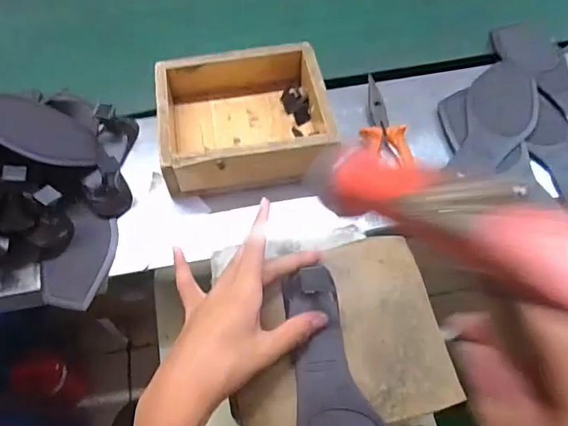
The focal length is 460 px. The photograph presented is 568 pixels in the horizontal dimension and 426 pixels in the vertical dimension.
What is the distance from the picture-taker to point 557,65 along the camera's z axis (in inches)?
23.33

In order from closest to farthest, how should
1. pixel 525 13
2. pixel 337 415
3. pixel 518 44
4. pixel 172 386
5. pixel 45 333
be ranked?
pixel 172 386, pixel 337 415, pixel 518 44, pixel 525 13, pixel 45 333

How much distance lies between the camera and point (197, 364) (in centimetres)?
32.7

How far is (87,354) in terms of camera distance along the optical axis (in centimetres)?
102.5

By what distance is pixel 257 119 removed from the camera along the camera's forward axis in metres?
0.538

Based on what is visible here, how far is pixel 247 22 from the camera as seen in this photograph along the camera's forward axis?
78.5 centimetres

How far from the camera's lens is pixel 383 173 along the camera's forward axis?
1.700 ft

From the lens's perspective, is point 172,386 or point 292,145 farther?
point 292,145

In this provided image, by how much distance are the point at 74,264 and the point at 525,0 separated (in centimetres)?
71.3

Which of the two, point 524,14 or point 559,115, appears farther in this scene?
point 524,14

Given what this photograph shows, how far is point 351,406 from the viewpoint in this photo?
1.223 feet

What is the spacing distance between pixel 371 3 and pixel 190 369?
693 millimetres

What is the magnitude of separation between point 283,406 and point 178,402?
0.098 meters

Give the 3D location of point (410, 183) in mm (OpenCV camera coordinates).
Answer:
(136, -32, 512)

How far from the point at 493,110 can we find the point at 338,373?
353 mm

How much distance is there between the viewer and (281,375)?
382 millimetres

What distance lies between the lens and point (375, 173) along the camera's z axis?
520 millimetres

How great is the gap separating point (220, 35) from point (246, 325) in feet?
1.896

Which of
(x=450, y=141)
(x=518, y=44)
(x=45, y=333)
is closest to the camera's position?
(x=450, y=141)

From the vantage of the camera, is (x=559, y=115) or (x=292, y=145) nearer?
(x=292, y=145)

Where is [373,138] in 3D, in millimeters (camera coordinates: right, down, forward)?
(98, -82, 516)

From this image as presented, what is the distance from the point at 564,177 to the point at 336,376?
0.331 meters

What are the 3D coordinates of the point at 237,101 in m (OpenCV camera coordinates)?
(-0.056, -0.135, 0.555)
